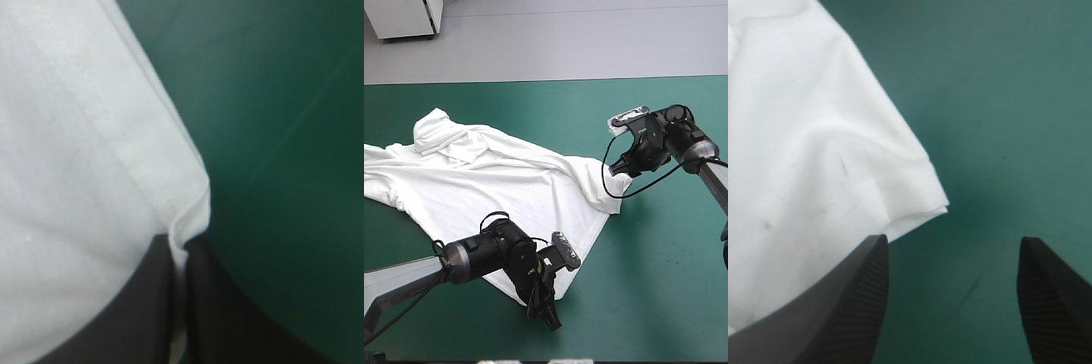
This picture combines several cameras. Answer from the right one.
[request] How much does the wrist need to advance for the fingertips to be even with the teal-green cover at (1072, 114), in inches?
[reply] Around 3.3 in forward.
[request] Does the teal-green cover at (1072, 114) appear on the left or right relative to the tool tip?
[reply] Pretty sure it's right.
